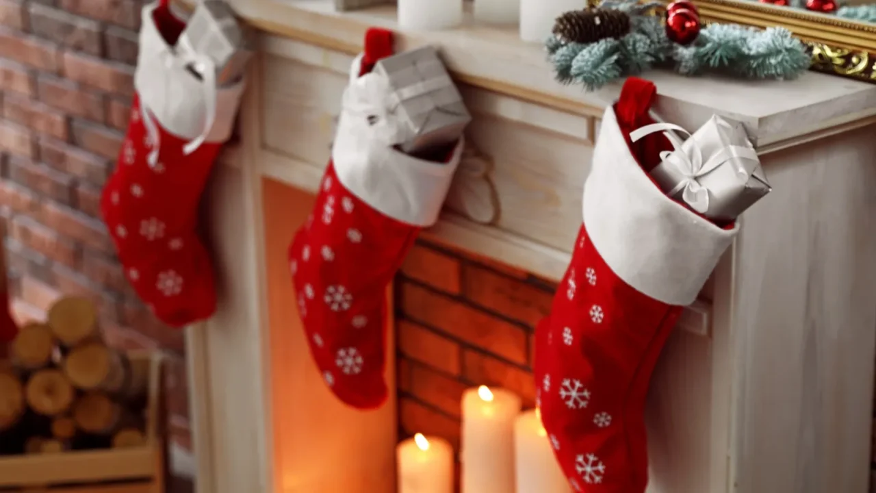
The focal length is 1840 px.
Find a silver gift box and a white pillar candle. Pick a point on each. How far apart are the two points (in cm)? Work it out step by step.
Silver gift box: at (722, 177), depth ~ 162.0 cm
White pillar candle: at (488, 440), depth ~ 224.3 cm
Offset in the image plane ~ 35.3 cm
Depth offset = 224.3 - 162.0 = 62.3 cm
Distance = sqrt(offset in the image plane**2 + depth offset**2) = sqrt(35.3**2 + 62.3**2) = 71.6 cm
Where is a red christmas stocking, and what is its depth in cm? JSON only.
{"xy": [362, 237], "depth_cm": 198.4}
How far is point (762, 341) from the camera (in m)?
1.738
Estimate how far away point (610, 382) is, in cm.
175.6
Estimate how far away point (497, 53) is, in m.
1.843
